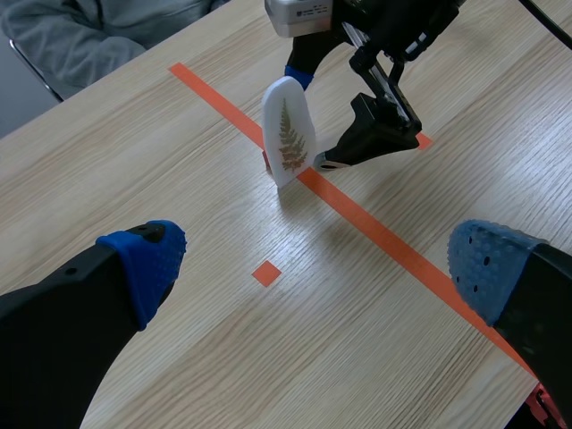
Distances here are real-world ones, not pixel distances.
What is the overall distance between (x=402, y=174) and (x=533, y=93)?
186mm

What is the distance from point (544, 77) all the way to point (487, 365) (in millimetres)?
336

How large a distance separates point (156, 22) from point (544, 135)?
2.119ft

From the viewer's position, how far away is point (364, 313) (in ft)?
0.965

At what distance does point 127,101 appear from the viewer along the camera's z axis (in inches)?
18.38

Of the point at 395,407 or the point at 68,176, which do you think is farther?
the point at 68,176

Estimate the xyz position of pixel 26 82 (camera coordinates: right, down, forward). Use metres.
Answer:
(-0.591, -0.314, 0.782)

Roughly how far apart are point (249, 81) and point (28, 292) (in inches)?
17.27

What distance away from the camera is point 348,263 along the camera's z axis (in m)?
0.318

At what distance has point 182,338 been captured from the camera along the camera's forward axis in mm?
304

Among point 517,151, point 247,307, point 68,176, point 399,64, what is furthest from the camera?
point 68,176

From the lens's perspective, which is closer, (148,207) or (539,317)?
(539,317)

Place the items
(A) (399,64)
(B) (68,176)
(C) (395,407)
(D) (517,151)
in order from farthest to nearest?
(B) (68,176)
(D) (517,151)
(A) (399,64)
(C) (395,407)

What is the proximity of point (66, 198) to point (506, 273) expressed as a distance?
1.445 ft

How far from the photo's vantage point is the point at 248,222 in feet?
1.154

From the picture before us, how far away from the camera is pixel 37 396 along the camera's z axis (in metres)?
0.063

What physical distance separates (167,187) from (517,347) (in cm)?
36.3

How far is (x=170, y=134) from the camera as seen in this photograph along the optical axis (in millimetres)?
427

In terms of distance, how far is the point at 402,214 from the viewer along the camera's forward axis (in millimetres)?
335

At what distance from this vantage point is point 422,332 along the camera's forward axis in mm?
281

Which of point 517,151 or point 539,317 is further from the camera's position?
point 517,151

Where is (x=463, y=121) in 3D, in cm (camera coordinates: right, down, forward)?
(19.0, -10.9, 38.0)

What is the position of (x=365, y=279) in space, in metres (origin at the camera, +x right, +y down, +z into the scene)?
(0.067, 0.051, 0.308)
